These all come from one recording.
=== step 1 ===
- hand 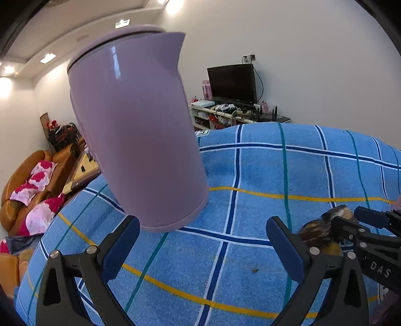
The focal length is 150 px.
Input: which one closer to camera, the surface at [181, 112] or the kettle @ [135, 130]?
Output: kettle @ [135, 130]
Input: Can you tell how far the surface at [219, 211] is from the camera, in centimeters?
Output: 20.1
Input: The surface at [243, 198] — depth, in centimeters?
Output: 20.7
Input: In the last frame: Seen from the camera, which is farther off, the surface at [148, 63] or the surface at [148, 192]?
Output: surface at [148, 192]
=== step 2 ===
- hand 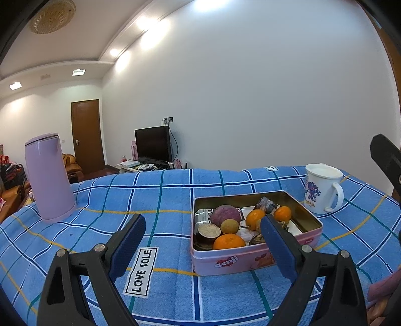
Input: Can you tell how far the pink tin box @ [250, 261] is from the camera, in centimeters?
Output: 16.9
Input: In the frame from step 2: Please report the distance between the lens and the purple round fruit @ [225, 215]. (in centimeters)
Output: 24.2
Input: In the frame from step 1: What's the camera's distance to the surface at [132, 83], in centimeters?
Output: 9.7
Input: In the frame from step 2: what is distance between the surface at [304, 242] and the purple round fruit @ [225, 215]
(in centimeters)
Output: 13.5
